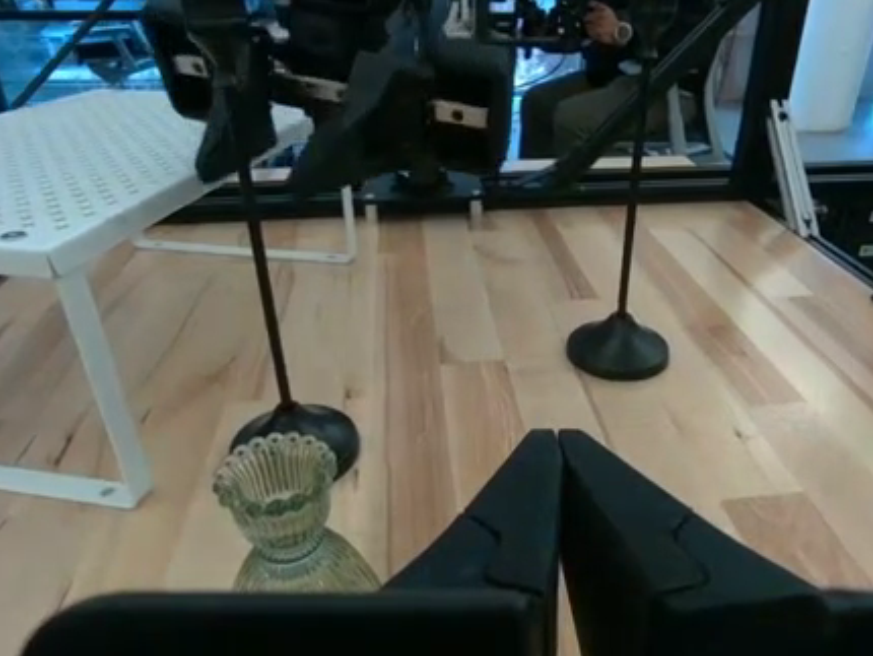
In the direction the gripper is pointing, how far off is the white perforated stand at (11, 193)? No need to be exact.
22 cm along the approach axis.
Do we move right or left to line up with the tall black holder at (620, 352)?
Right, no doubt.
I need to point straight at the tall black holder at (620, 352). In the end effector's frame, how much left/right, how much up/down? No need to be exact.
The gripper should go 7 cm right and 9 cm down.
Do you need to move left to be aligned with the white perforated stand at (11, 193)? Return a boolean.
True
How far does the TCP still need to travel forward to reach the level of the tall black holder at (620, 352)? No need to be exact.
Around 30 cm to go.
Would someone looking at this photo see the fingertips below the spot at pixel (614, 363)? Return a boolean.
True.
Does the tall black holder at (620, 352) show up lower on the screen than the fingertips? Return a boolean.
False.
